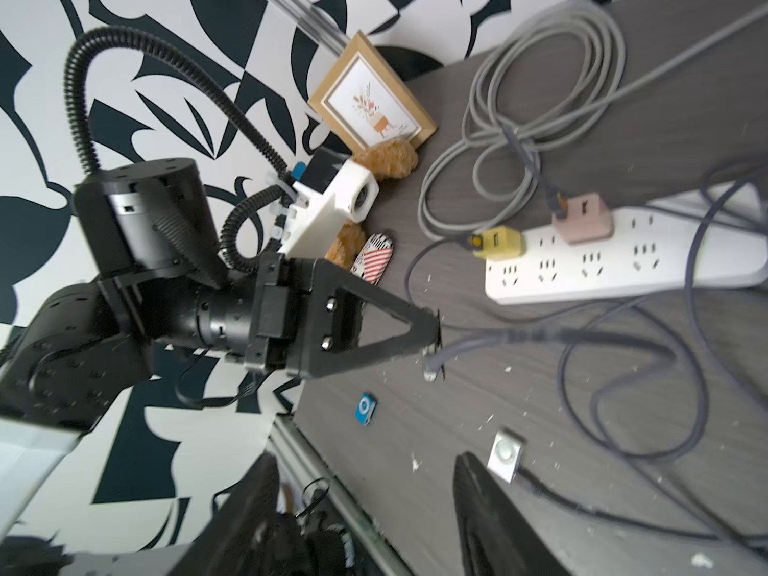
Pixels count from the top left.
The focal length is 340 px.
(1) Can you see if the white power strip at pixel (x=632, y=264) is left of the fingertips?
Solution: No
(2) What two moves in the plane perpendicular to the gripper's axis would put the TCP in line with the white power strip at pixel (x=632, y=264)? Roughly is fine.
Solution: 235 millimetres to the right, 44 millimetres down
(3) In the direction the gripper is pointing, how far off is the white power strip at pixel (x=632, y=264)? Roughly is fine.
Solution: About 221 millimetres
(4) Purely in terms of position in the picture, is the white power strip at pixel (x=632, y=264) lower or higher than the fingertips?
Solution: Higher
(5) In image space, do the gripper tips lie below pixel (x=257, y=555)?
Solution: No
